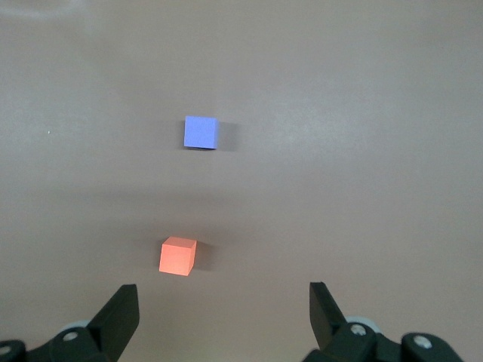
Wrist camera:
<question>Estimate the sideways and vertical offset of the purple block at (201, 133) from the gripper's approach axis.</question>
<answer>Left: 7 cm, up: 11 cm.</answer>
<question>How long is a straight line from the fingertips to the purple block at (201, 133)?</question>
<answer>About 45 cm.</answer>
